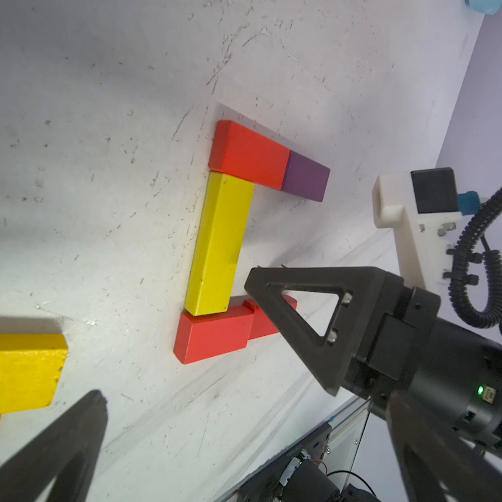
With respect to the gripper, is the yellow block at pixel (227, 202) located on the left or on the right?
left

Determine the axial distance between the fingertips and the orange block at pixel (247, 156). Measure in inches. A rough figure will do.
Something like 5 in.

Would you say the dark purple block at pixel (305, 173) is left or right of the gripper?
Should be right.

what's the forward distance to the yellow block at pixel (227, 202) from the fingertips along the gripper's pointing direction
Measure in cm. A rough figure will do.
About 11 cm along the axis.

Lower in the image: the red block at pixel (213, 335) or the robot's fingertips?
The robot's fingertips are lower in the image.

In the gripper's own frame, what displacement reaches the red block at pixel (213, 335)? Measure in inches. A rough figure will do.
The fingertips will meet the red block at pixel (213, 335) after a gripper-frame move of 1 in left, 2 in down and 4 in forward.

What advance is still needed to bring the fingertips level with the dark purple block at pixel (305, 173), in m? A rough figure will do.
The dark purple block at pixel (305, 173) is 0.17 m ahead.

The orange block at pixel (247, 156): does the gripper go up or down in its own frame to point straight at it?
For pointing at the orange block at pixel (247, 156), the required vertical shift in the tool frame is up.

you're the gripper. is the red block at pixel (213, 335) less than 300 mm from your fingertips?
Yes

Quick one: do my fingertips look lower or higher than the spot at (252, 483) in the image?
The fingertips are higher in the image.

